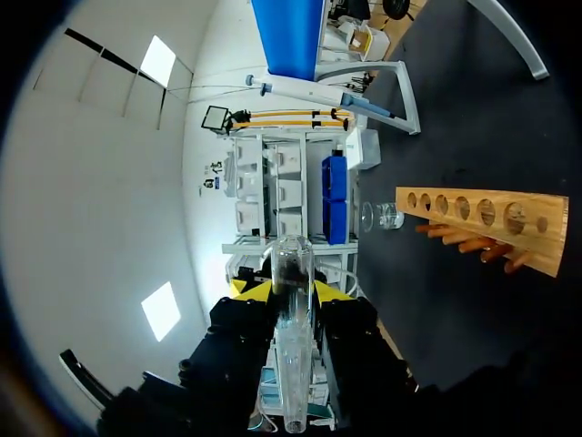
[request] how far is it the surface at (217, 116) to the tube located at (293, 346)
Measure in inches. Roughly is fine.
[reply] 72 in.
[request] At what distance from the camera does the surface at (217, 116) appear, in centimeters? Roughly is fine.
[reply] 150 cm.
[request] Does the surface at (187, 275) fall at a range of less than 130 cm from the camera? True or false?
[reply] False.
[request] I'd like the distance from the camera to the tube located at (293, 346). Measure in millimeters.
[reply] 111 mm.
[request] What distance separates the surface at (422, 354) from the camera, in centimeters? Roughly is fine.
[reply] 23 cm.
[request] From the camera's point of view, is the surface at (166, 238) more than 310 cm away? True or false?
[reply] False.
